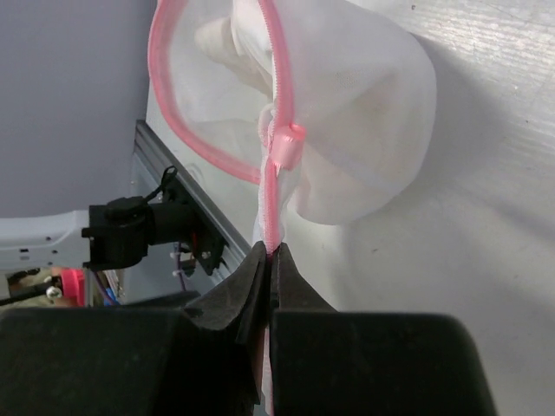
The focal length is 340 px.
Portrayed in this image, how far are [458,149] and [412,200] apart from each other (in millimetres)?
47

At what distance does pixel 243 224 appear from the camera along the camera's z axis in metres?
0.429

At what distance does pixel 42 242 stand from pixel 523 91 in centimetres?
47.4

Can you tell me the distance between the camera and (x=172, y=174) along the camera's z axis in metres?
0.553

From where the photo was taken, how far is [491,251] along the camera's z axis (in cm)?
20.7

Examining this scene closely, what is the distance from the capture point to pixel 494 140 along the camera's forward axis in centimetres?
20.0

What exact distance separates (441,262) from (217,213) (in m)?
0.314

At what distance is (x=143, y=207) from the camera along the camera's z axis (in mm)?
463

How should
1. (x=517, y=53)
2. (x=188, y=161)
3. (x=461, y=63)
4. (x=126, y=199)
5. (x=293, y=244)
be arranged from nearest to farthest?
(x=517, y=53) → (x=461, y=63) → (x=293, y=244) → (x=126, y=199) → (x=188, y=161)

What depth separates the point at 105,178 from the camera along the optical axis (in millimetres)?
722

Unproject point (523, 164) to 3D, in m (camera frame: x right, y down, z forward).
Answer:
(0.134, -0.024, 0.190)

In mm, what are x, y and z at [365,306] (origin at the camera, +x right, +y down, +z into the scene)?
(69, 85, 288)

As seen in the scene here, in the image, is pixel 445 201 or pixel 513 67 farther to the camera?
pixel 445 201

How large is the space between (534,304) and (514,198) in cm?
6.1

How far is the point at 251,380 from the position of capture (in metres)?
0.068

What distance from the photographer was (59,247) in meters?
0.401

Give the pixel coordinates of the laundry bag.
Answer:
(364,113)

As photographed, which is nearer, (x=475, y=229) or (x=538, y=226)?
(x=538, y=226)
